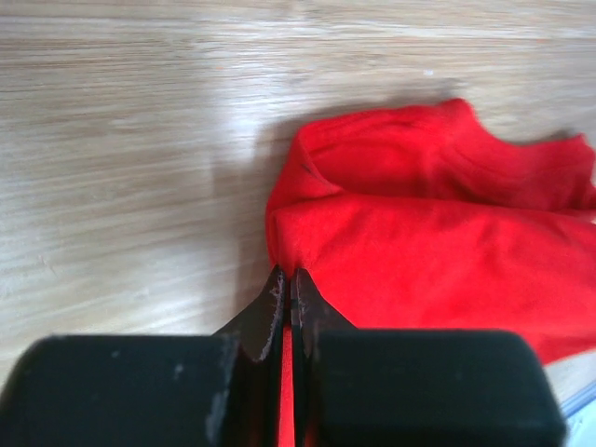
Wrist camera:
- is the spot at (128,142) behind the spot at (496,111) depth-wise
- No.
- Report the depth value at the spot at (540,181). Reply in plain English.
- Looking through the camera, the spot at (540,181) is about 23.4 centimeters away.
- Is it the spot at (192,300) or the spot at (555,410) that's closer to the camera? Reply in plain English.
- Looking at the spot at (192,300) and the spot at (555,410), what sits nearer the lens is the spot at (555,410).
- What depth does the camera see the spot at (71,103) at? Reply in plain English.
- The spot at (71,103) has a depth from the camera of 10.9 centimeters.
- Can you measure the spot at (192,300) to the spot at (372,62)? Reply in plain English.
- The actual distance between the spot at (192,300) and the spot at (372,62) is close to 12.7 centimeters.
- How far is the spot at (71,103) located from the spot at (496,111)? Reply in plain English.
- The estimated distance from the spot at (496,111) to the spot at (71,103) is 20.0 centimeters.
